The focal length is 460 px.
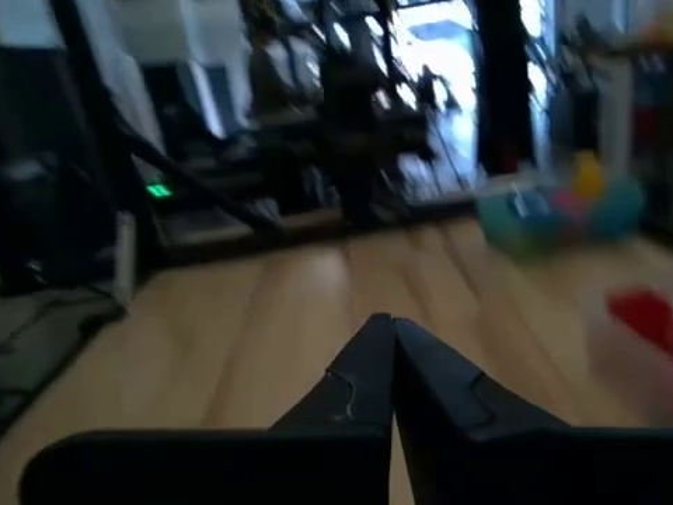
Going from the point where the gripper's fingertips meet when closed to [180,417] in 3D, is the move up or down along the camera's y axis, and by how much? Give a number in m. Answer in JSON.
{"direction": "down", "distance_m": 0.127}

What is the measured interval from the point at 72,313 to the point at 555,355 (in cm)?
64.8

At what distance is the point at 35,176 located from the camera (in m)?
0.85

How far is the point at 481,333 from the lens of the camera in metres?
0.44

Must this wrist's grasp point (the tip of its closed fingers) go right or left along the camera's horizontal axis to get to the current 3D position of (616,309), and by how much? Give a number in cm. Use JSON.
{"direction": "right", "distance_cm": 20.2}

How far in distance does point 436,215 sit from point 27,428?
61.5 cm

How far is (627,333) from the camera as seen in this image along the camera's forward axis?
0.952 ft

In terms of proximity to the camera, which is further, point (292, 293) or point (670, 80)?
point (670, 80)

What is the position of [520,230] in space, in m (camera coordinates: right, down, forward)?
(0.223, -0.026, 0.544)

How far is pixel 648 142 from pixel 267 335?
3053 millimetres

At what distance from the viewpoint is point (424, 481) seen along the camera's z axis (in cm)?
7.5

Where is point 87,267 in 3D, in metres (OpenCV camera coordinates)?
(-0.446, 0.027, 0.830)

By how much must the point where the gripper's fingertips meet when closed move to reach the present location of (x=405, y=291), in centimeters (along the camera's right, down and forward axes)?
(7.1, 2.8, 44.7)

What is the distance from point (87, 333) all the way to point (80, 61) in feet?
1.24

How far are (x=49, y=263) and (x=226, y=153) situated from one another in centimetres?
55.4

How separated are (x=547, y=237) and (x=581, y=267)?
0.171ft

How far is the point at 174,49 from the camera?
400.6 cm

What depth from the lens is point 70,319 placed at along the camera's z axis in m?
0.66

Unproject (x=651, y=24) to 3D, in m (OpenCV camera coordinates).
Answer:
(1.589, -1.150, 2.239)

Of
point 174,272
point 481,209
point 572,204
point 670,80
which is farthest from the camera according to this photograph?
point 670,80

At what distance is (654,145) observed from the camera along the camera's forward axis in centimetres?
269.6

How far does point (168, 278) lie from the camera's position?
2.459 feet

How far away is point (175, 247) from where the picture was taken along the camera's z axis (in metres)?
0.81

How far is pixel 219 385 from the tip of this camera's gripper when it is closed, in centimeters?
37.3

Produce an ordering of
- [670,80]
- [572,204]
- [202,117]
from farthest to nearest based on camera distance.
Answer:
[202,117] > [670,80] > [572,204]

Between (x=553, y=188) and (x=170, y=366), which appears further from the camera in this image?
(x=553, y=188)
